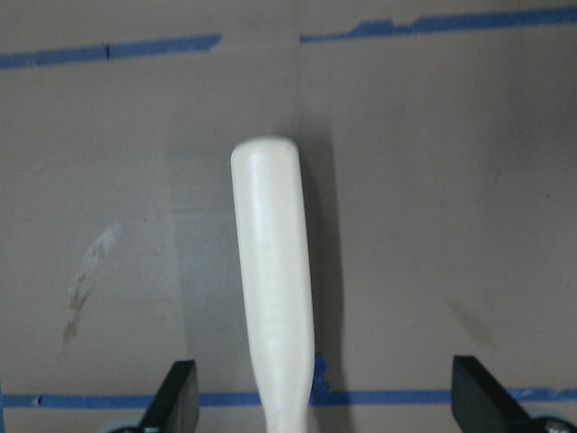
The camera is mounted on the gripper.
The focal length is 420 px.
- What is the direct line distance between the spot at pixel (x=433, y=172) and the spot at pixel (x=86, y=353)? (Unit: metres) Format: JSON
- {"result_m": 0.276}
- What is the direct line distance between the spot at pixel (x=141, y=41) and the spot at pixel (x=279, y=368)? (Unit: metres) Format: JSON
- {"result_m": 0.230}
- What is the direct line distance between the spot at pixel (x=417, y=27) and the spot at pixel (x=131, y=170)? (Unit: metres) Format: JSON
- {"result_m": 0.214}
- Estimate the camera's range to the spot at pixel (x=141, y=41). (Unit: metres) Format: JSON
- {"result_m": 0.284}
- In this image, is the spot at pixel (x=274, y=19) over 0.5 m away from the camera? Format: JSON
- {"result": false}
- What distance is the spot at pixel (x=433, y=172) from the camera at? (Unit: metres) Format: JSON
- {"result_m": 0.277}
